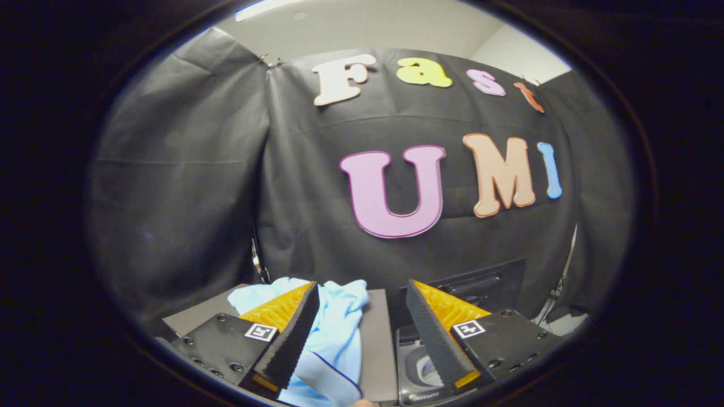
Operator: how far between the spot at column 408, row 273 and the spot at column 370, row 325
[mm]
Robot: 364 mm
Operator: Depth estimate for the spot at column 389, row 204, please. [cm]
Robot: 56.1 cm
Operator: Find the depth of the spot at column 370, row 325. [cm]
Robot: 22.7 cm
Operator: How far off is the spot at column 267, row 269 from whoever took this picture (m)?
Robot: 0.542 m
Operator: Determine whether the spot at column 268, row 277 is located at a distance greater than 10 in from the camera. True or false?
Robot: true
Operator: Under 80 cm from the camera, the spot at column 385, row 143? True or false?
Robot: true
